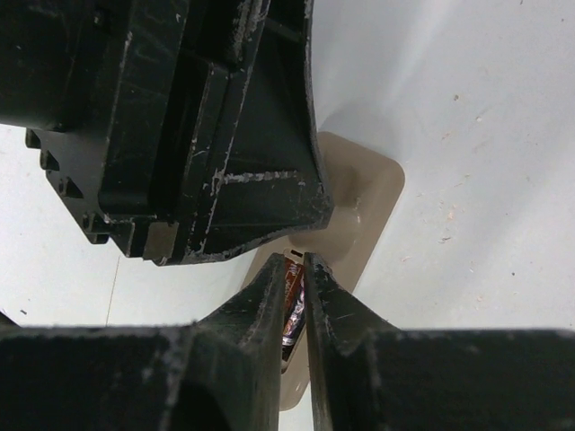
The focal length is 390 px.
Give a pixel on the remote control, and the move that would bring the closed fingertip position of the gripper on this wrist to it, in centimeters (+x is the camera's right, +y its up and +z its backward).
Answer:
(365,202), offset (3.2, 2.3, -2.1)

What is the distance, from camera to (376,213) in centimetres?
17.2

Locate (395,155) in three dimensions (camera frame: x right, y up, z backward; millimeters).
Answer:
(52, 29, -186)

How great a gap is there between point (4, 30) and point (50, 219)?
7.06 inches

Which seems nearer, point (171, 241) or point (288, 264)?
point (171, 241)

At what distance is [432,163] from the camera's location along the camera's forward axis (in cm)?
18.3

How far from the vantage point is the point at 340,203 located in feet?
0.561

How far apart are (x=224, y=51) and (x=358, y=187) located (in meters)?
0.100

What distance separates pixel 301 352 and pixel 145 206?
0.125 metres

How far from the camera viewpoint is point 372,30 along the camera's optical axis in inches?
7.25

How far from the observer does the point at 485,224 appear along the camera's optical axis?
181mm

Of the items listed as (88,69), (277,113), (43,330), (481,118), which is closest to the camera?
(43,330)

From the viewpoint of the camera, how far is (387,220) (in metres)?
0.179

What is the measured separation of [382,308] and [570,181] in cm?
10.5

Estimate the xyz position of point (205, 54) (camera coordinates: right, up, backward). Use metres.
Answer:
(-0.018, 0.036, -0.087)

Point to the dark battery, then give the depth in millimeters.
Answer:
[294,306], 181 millimeters

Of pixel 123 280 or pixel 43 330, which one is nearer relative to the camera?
pixel 43 330

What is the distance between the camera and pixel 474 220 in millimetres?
181

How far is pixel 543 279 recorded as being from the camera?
0.583 feet
